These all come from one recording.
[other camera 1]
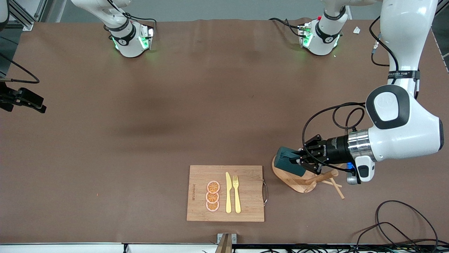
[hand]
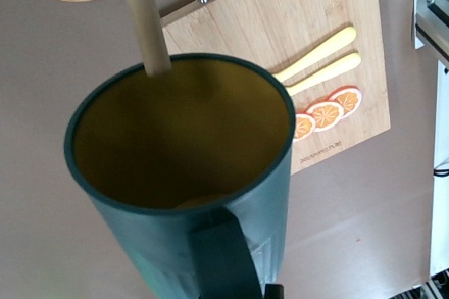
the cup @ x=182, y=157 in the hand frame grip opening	7.1 cm
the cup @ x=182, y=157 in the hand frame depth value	19.8 cm
